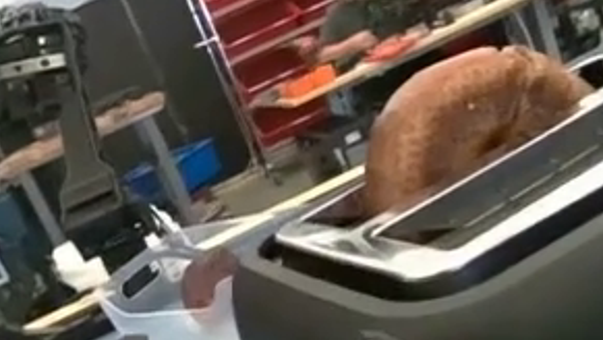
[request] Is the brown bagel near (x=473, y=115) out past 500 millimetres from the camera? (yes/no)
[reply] no
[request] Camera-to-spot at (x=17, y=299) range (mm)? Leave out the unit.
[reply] 2640
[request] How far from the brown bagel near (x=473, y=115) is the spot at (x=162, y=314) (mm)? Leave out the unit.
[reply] 384
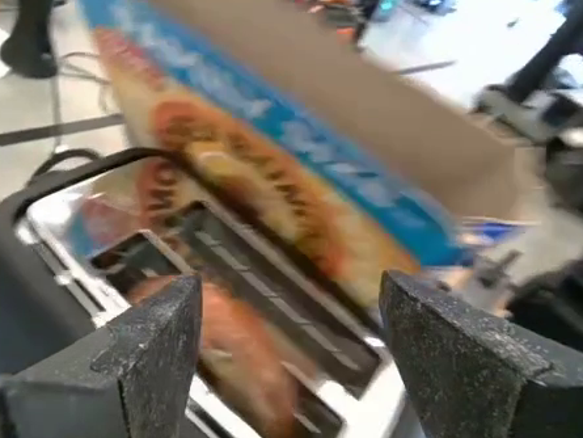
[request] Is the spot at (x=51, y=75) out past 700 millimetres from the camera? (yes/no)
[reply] yes
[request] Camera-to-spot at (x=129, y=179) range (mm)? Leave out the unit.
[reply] 231
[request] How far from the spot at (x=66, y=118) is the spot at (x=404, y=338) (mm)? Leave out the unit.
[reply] 1849
